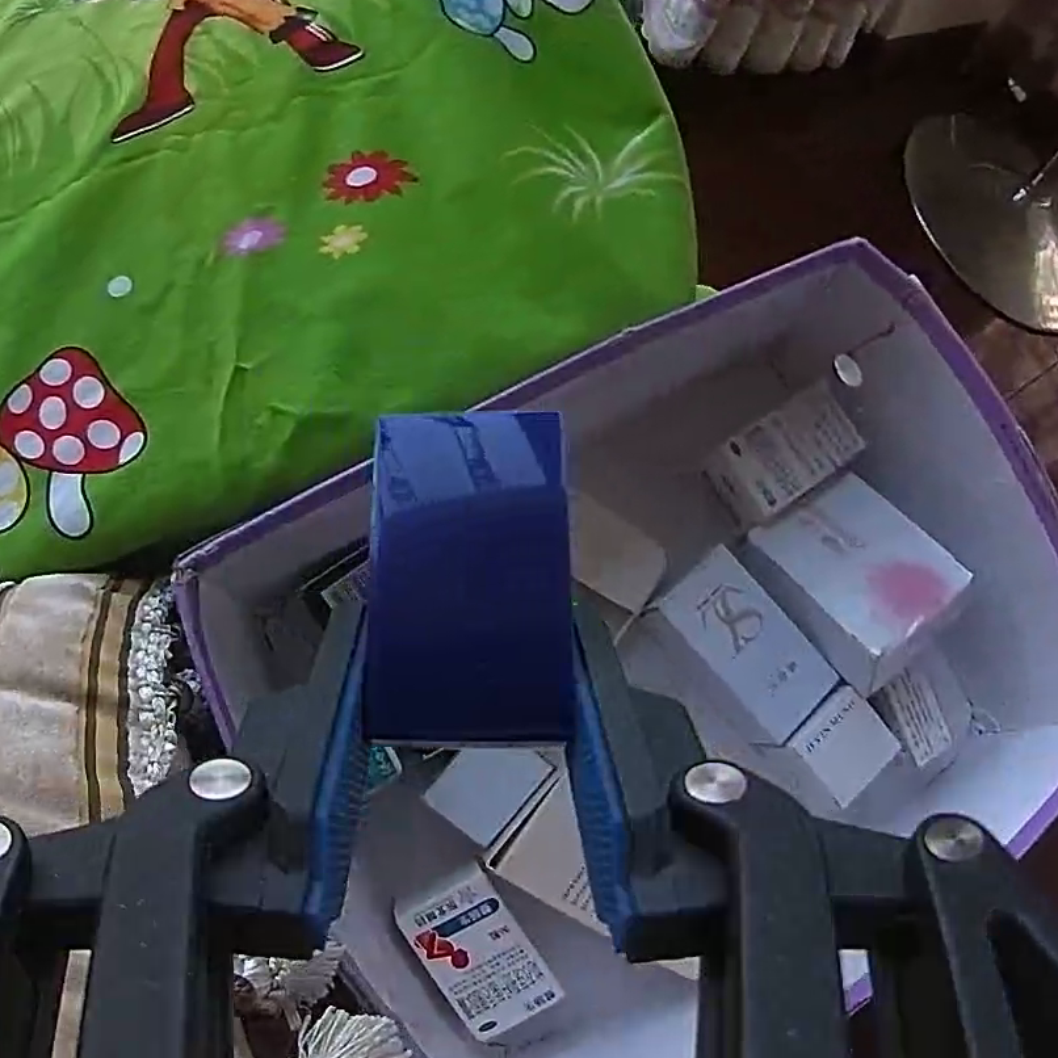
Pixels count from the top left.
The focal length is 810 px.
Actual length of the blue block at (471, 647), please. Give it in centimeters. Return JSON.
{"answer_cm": 4.7}
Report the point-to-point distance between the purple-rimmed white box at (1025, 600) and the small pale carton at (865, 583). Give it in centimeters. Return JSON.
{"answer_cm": 8.3}
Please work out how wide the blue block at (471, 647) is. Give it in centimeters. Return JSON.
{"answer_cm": 2.7}
